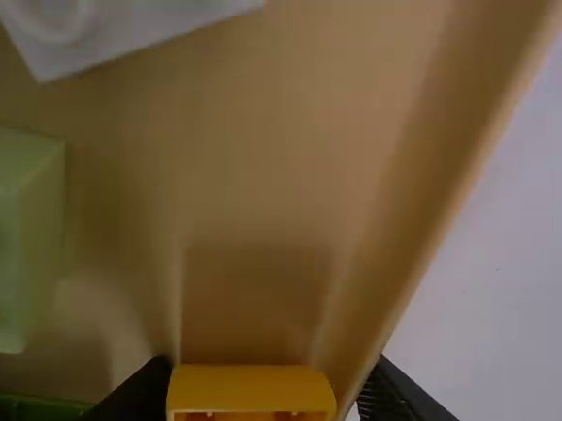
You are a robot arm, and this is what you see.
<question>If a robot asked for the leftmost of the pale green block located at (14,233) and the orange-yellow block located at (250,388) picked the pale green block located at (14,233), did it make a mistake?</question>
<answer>No.</answer>
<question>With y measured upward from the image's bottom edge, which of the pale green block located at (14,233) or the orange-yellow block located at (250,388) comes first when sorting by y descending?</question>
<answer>The pale green block.</answer>
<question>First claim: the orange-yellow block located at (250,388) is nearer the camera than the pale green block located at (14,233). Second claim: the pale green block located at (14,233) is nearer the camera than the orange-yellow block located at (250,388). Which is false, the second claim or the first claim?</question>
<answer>The first claim.</answer>
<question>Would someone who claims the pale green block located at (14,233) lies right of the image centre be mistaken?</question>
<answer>Yes.</answer>
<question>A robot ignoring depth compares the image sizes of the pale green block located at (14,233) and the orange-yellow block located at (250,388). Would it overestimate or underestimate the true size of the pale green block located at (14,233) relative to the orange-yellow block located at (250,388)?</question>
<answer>Overestimate.</answer>
